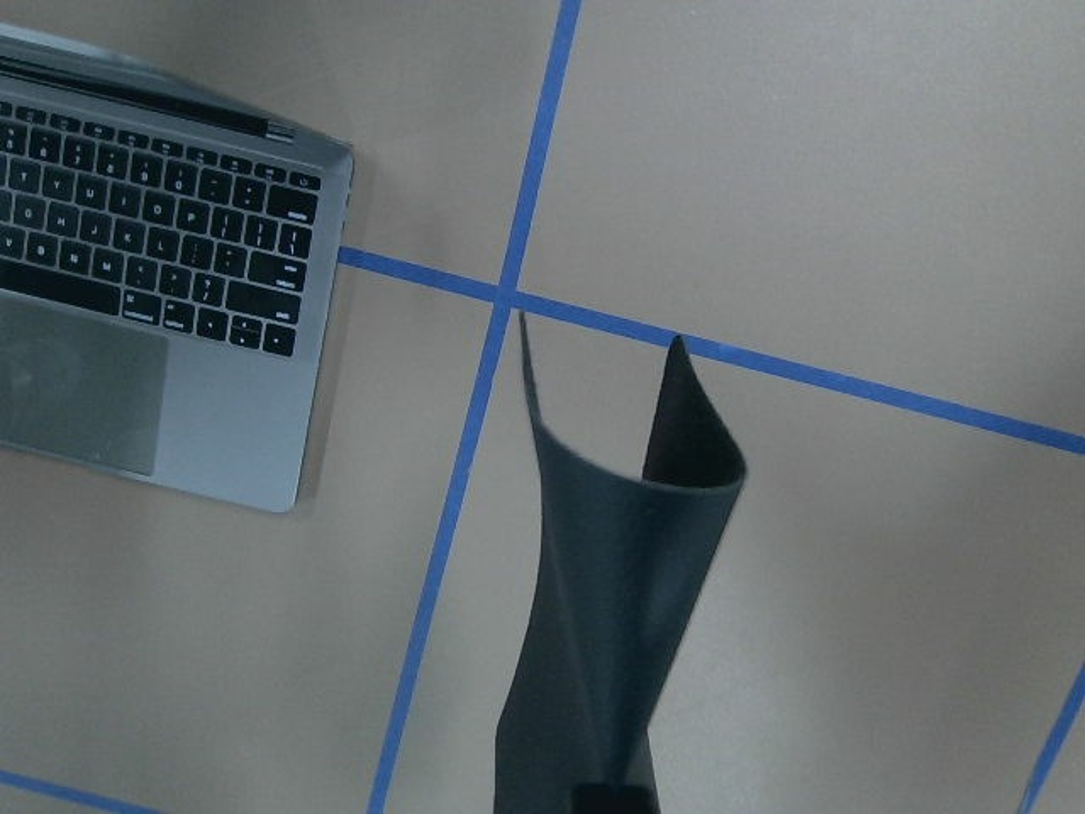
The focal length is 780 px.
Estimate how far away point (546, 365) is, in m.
0.442
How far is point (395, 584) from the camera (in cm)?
47.7
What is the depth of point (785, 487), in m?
0.451
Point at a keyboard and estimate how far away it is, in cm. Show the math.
Position in the image: (126, 224)
Opposite edges: (124, 319), (167, 139)
Apparent size = √((167 − 124)² + (319 − 139)²) = 185 px
True size ≈ 10.2 cm
Depth = focal length × true size / apparent size = 780 × 10.2 / 185 = 43.0 cm
